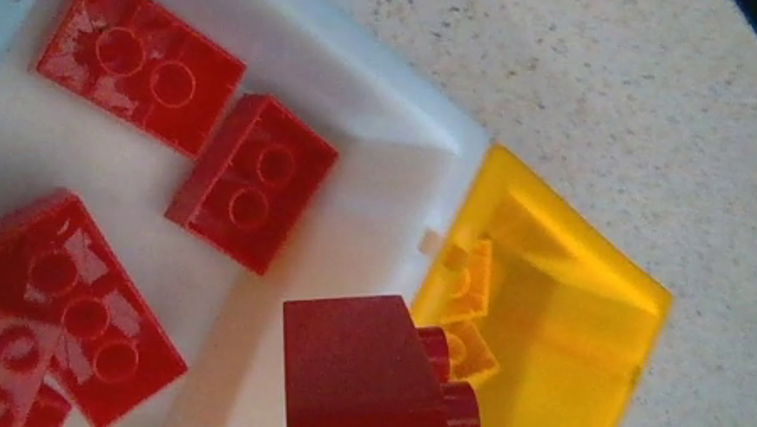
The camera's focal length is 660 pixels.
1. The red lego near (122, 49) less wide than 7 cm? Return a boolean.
true
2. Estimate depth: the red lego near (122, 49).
18 cm
